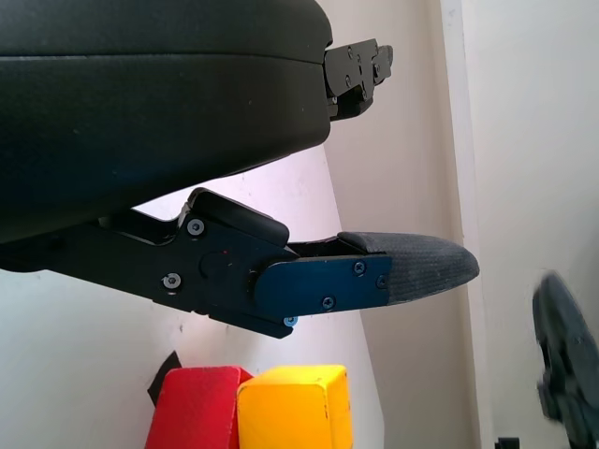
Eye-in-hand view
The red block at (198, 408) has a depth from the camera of 16.8 centimeters.
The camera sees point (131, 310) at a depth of 18.4 centimeters.
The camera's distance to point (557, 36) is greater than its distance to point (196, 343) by 32.2 centimeters.
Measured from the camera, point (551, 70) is 56.5 centimeters away.
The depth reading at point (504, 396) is 77.7 centimeters.
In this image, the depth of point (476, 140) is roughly 61.6 centimeters.
